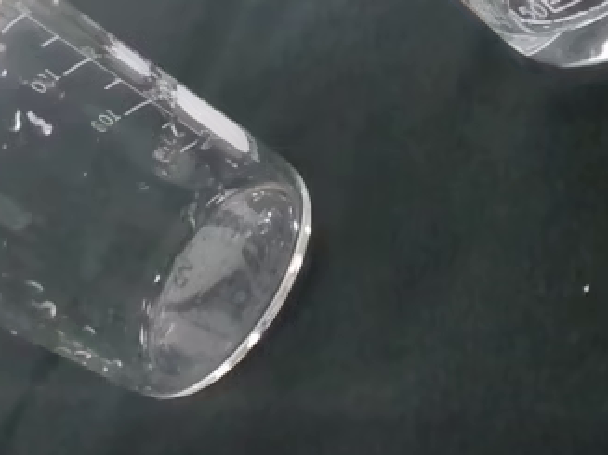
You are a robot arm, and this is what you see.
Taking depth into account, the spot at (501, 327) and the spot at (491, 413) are 0.6 inches apart.
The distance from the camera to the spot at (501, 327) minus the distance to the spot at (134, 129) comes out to -1.4 inches.
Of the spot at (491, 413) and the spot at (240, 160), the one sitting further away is the spot at (240, 160).
